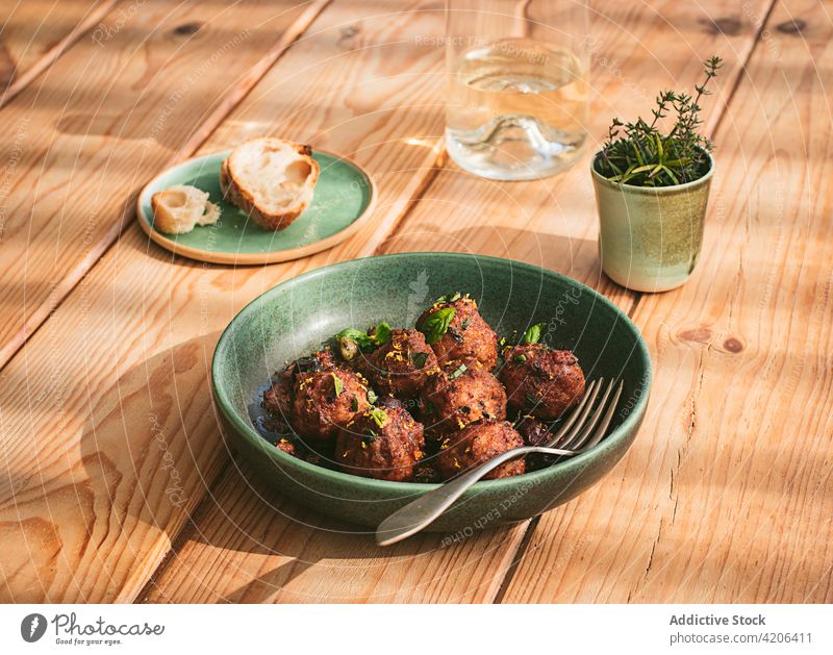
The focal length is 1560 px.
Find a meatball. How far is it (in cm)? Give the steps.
Position in the image: (480, 450)
Endpoints: (436, 458), (523, 443)
Size in pixels = sqrt((523 - 436)^2 + (458 - 443)^2) = 88 px
Actual size ≈ 4.4 cm
Depth = focal length * actual size / size in pixels = 1560 * 4.4 / 88 = 78.0 cm
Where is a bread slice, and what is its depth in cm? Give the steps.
Position in the image: (270, 180)
Endpoints: (220, 173), (314, 186)
Size in pixels = sqrt((314 - 220)^2 + (186 - 173)^2) = 95 px
Actual size ≈ 6.4 cm
Depth = focal length * actual size / size in pixels = 1560 * 6.4 / 95 = 105.1 cm
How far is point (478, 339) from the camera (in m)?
0.845
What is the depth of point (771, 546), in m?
0.797
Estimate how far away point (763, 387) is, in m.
0.902
